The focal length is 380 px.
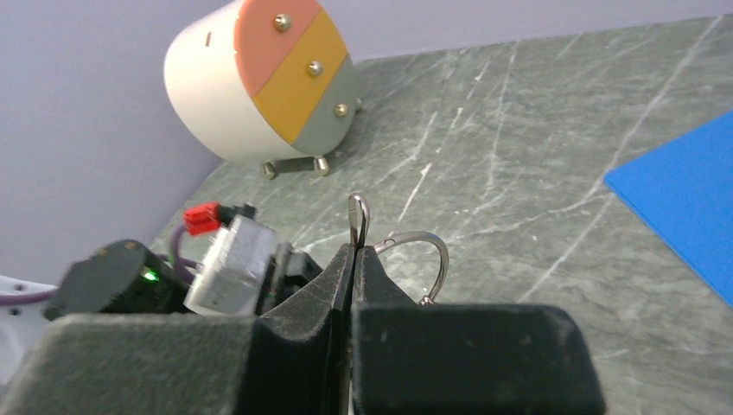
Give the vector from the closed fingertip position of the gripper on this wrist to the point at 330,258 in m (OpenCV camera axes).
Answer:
(-0.049, 0.048, 0.331)

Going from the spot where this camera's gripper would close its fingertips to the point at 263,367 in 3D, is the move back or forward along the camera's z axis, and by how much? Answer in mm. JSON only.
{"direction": "back", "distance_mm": 113}

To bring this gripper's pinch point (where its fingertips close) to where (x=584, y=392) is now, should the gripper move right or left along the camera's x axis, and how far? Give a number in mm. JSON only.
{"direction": "right", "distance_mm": 23}

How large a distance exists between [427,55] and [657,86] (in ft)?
1.247

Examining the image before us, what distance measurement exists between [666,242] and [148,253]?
0.398m

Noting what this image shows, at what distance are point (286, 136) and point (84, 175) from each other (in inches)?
16.09

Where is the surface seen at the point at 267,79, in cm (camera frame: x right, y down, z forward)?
(-13.5, -16.1, 47.9)

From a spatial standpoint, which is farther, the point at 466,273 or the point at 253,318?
the point at 466,273

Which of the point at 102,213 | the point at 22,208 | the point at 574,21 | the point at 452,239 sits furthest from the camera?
the point at 102,213

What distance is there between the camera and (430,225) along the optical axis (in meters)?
0.442

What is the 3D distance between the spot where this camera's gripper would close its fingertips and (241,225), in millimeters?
87

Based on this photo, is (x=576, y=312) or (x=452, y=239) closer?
(x=576, y=312)

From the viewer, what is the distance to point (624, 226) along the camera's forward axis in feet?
1.117

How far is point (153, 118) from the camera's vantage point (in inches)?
28.15

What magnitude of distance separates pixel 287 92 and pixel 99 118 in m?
0.390

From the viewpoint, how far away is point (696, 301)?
0.925ft

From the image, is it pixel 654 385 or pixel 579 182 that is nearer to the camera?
pixel 654 385

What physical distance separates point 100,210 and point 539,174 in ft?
2.375

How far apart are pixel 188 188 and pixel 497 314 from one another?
850 millimetres

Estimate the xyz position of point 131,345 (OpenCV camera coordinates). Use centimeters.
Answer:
(-2.1, 1.2, 3.2)

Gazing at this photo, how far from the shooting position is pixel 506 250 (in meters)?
0.379

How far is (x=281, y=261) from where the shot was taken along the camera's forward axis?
0.857 ft

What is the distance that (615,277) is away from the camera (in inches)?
12.47

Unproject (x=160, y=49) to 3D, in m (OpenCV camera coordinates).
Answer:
(-0.406, -0.297, 0.708)

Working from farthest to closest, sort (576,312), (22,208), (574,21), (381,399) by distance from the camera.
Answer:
(22,208) > (574,21) > (576,312) > (381,399)

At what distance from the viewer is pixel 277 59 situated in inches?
19.30

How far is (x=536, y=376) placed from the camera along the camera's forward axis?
30 millimetres
